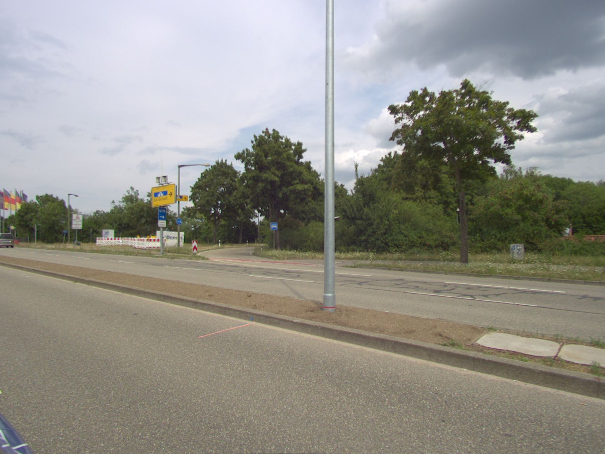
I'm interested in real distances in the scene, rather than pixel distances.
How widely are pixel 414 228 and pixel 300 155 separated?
15.7m

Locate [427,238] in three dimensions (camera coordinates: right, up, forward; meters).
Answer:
(8.47, -0.79, 25.97)

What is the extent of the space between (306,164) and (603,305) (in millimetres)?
30118

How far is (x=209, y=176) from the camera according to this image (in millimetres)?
63341

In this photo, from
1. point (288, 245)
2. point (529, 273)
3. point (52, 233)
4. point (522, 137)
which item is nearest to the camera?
point (529, 273)

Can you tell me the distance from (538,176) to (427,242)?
30.1 meters

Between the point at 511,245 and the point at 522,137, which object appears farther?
the point at 511,245

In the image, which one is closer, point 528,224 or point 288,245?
point 528,224

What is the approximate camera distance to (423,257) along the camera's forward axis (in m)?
25.3

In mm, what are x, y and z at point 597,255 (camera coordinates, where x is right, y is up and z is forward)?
(15039, -1405, 19839)

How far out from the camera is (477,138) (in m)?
16.6

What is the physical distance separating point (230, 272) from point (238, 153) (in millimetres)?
21152

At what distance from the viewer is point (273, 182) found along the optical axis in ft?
107

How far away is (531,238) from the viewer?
22.7 metres

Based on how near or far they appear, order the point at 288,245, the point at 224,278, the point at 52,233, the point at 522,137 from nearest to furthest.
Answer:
the point at 224,278 → the point at 522,137 → the point at 288,245 → the point at 52,233

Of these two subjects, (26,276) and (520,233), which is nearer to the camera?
(26,276)

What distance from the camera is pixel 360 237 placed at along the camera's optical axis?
30000 mm

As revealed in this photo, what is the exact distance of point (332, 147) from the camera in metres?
6.01

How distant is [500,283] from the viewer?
12.9m

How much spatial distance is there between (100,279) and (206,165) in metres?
25.1

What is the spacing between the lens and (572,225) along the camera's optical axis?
901 inches

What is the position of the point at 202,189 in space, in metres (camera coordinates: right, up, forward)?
(-16.71, 6.08, 62.21)

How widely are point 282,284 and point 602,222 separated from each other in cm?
9436
